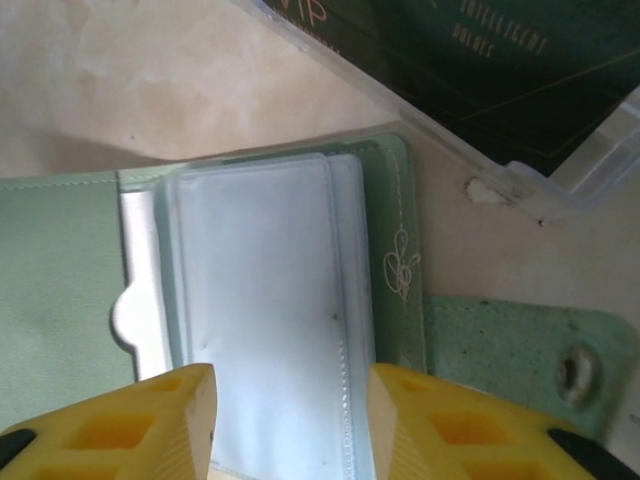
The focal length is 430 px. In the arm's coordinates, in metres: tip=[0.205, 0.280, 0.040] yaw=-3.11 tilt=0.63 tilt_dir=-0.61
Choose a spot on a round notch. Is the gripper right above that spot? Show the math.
Round notch: pixel (130, 322)
Where the gripper would land: (339, 346)
Error right in the picture ≈ -0.079 m
Error up in the picture ≈ -0.006 m (as if seen from straight overhead; perspective puts the point's pixel above the landing spot)
Picture right, in the arm's axes = (cos(yaw), sin(yaw)) = (cos(-3.11), sin(-3.11)) = (-1.000, -0.032)
Picture up, in the arm's axes = (-sin(yaw), cos(yaw)) = (0.032, -1.000)
Move = error right · picture right + error up · picture up = -0.079 · (-1.000, -0.032) + (-0.006) · (0.032, -1.000) = (0.079, 0.009) m
Target = tip + move = (0.205, 0.280) + (0.079, 0.009) = (0.284, 0.289) m
Length of the move = √(0.079² + 0.009²) = 0.080 m
Lined up (within 0.02 m)? 0.080 ≥ 0.02, so no
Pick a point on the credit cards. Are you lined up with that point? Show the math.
Credit cards: pixel (466, 41)
Where the gripper would land: (339, 346)
Error right in the picture ≈ 0.033 m
Error up in the picture ≈ 0.067 m
Picture right, in the arm's axes = (cos(yaw), sin(yaw)) = (cos(-3.11), sin(-3.11)) = (-1.000, -0.032)
Picture up, in the arm's axes = (-sin(yaw), cos(yaw)) = (0.032, -1.000)
Move = error right · picture right + error up · picture up = 0.033 · (-1.000, -0.032) + 0.067 · (0.032, -1.000) = (-0.031, -0.068) m
Target = tip + move = (0.205, 0.280) + (-0.031, -0.068) = (0.174, 0.212) m
Length of the move = √((-0.031)² + (-0.068)²) = 0.075 m
Lined up (within 0.02 m)? 0.075 ≥ 0.02, so no
